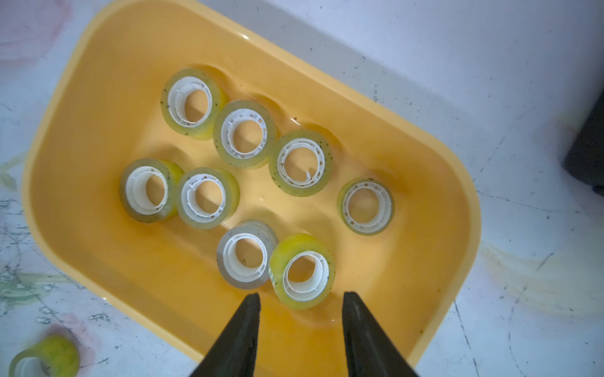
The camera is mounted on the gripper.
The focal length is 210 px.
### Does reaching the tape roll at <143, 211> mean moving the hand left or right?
left

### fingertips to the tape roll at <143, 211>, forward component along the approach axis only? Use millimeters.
about 79 mm

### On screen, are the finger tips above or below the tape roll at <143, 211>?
below

